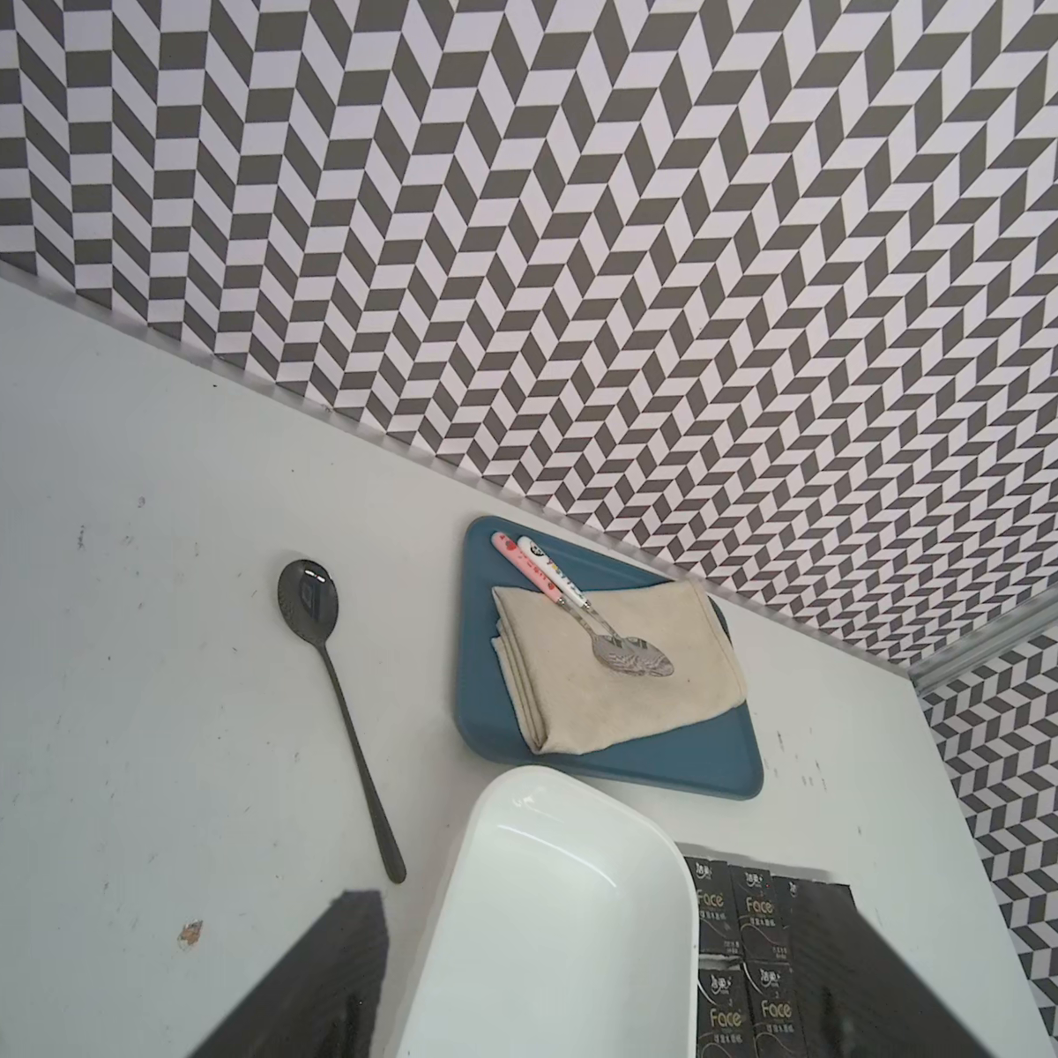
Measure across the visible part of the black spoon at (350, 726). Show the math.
True size ≈ 21.1 cm
Endpoints: (295, 561), (402, 881)
Size in pixels = √((402 - 295)² + (881 - 561)²) = 337 px
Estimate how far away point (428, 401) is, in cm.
54.5
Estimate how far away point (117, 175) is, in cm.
40.9
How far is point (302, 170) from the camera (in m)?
0.411
